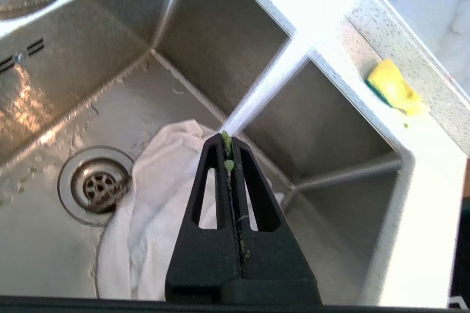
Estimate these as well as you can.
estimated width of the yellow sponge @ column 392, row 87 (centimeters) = 4.2
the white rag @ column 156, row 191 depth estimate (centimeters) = 45.5
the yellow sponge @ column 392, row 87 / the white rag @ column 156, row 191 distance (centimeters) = 38.0
